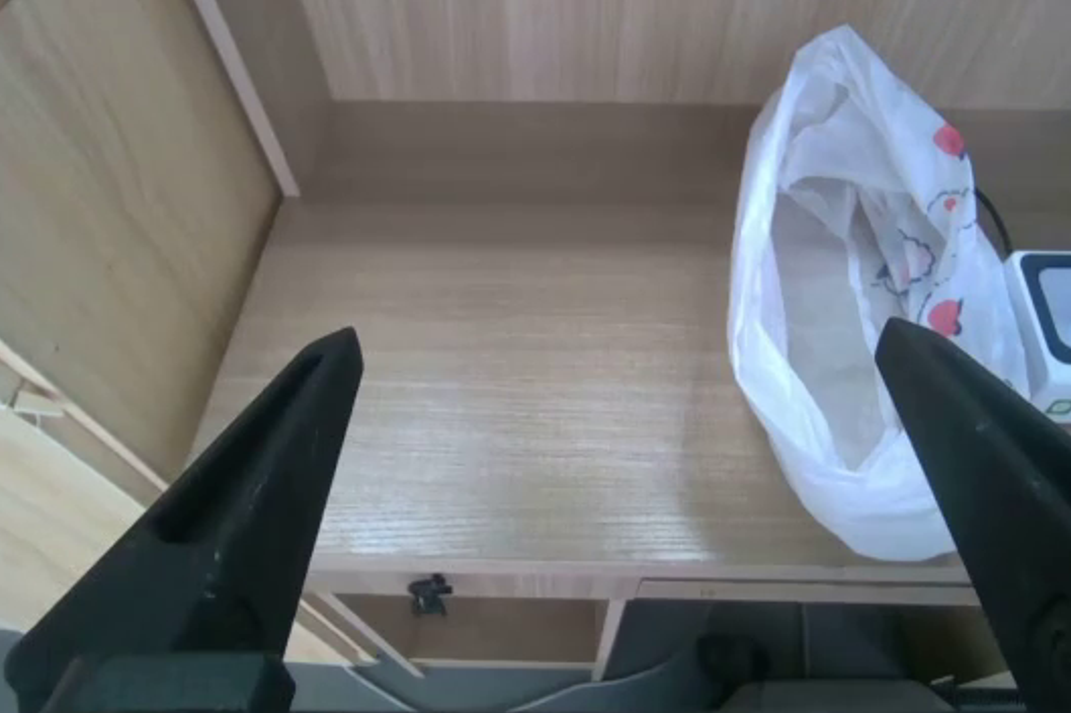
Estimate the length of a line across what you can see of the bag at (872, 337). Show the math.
Physical span ≈ 33.7 cm
Edges: (799, 52), (929, 556)
Apparent span = √((929 - 799)² + (556 - 52)²) = 520 px
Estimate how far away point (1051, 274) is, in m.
0.46
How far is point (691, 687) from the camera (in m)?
1.01
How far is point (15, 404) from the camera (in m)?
0.36
